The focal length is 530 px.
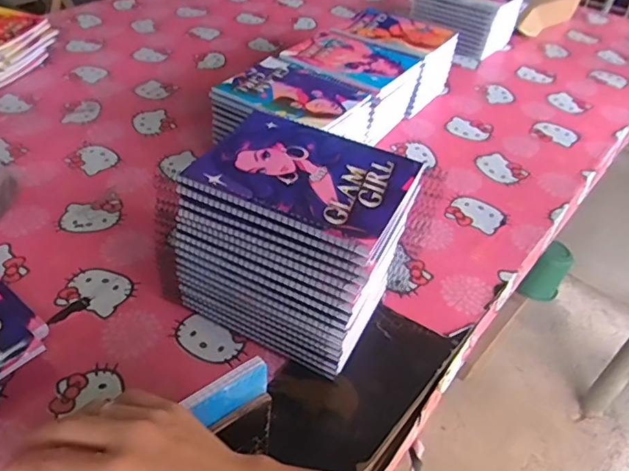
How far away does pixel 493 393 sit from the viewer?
1.714 m

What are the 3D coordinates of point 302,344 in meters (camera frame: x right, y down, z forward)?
(-0.013, 0.112, 0.550)

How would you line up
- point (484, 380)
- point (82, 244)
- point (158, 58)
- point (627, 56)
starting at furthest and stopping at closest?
point (484, 380)
point (627, 56)
point (158, 58)
point (82, 244)

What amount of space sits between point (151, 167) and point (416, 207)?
17.95 inches

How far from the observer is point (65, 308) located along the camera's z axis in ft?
1.970

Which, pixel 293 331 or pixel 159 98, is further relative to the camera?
pixel 159 98

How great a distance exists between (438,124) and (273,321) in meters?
0.632

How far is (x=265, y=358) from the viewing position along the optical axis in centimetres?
59.0

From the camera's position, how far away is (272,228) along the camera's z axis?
475 millimetres

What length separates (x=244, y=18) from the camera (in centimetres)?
135.1

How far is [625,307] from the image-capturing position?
213.3cm

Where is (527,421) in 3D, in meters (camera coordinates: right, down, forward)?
(0.627, 0.551, 1.655)

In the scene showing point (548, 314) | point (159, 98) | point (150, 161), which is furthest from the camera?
point (548, 314)

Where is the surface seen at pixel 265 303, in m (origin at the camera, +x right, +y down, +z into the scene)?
(-0.051, 0.068, 0.535)

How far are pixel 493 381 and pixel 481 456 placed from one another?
0.931ft

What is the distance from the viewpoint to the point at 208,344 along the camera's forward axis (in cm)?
59.3

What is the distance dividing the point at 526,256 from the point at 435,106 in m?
0.430

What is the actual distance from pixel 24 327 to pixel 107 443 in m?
0.314

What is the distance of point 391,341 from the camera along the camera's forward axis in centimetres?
62.5

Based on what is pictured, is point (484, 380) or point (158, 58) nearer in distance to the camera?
point (158, 58)

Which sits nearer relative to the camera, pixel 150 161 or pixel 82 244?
pixel 82 244

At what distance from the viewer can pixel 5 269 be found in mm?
635

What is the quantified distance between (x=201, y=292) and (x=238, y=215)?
0.136 m
